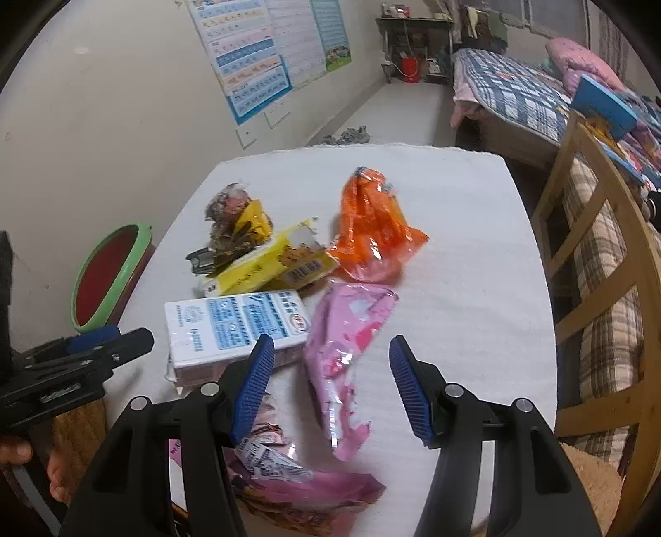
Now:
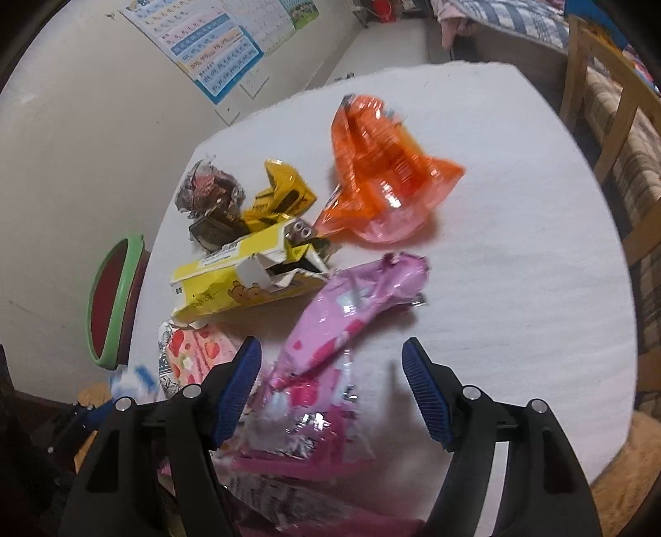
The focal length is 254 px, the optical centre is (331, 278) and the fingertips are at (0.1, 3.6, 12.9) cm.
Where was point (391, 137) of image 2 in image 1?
[384, 207]
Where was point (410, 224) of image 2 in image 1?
[385, 271]
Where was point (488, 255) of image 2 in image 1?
[440, 302]
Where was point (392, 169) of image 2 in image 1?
[379, 230]
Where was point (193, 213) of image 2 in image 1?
[218, 224]
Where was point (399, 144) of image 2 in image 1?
[389, 213]
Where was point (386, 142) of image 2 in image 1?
[380, 210]
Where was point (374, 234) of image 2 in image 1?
[358, 274]
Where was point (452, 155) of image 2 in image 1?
[426, 226]
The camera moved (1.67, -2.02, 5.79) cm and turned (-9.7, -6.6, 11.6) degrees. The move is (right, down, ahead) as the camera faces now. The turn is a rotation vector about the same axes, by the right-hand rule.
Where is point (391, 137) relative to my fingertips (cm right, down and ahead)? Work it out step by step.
Match in image 1: (384, 207)
Lens distortion: too large to triangulate
Depth by eye ≈ 14.7 cm
Right of the camera ≈ 4.0 cm
Down from the camera ≈ -9.4 cm
From the fingertips = (right, down, depth) - fingertips = (4.0, -9.4, 14.7) - (0.1, 3.6, 12.9) = (3.9, -13.0, 1.8) cm
Between the fingers? no
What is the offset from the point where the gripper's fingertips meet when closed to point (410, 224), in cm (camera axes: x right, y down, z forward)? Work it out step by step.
Match in image 1: (385, 271)
Lens distortion: too large to triangulate
Depth by eye ≈ 15.7 cm
Right of the camera ≈ 5.2 cm
Down from the camera ≈ -3.5 cm
From the fingertips = (right, down, depth) - fingertips = (5.2, -3.5, 15.7) - (0.1, 3.6, 12.9) = (5.1, -7.1, 2.8) cm
Between the fingers? no
